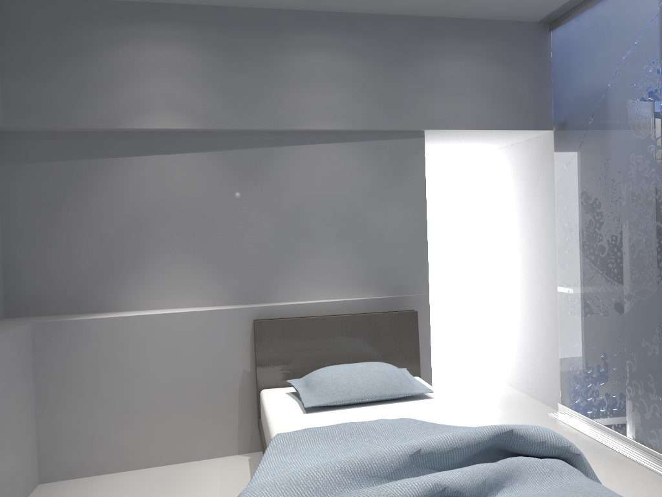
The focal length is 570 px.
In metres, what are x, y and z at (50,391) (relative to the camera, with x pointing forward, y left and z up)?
(3.19, 1.56, -0.79)

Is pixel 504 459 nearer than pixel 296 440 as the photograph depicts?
Yes

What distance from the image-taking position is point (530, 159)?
4355 millimetres

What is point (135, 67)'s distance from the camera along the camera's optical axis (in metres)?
3.41

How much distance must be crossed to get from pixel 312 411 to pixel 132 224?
5.23ft

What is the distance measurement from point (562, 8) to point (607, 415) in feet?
8.56

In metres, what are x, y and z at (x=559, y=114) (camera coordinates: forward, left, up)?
(3.92, -1.56, 0.91)

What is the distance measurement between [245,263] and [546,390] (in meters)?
2.43

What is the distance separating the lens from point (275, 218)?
3675mm

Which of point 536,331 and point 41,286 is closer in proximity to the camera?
point 41,286

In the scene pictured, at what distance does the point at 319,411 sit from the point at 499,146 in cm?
285

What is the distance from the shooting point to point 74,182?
345 cm

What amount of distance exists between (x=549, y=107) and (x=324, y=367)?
242 centimetres

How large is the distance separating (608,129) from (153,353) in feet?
9.87

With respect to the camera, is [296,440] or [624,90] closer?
[296,440]

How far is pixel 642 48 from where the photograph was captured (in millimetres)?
3138

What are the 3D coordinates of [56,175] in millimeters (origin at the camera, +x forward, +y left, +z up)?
(3427, 1640, 435)

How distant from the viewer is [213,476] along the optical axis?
10.5ft

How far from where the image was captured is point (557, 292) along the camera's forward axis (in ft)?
13.4

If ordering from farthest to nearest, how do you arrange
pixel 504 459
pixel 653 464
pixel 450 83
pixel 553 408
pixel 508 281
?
pixel 508 281, pixel 553 408, pixel 450 83, pixel 653 464, pixel 504 459

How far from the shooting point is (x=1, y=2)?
3.25 metres

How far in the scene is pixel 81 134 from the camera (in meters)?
3.45

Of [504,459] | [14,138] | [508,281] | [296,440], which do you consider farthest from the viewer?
[508,281]
